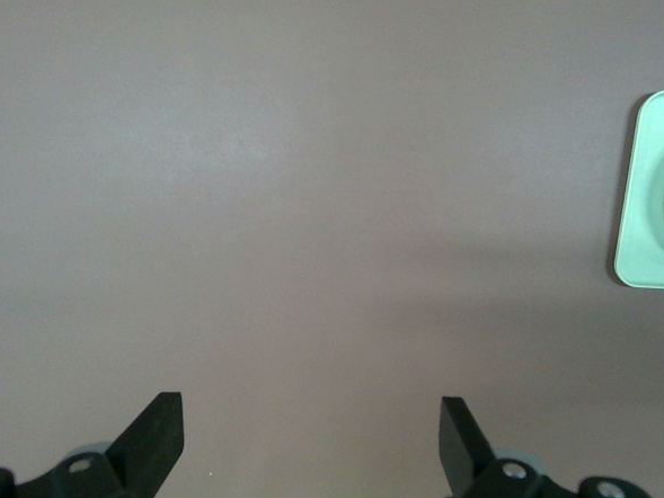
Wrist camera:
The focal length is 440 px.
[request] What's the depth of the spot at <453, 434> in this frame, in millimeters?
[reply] 129 millimeters
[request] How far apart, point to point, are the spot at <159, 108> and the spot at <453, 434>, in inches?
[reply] 23.2 inches
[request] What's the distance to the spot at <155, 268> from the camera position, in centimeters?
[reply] 62.2 centimeters
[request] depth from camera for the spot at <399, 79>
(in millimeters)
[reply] 582 millimeters
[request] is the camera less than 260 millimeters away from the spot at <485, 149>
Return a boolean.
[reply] false
